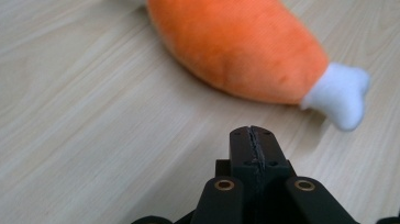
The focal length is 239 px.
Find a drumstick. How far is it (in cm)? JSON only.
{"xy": [237, 50], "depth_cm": 13.6}
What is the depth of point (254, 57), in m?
0.136
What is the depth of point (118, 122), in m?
0.150
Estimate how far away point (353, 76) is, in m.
0.152
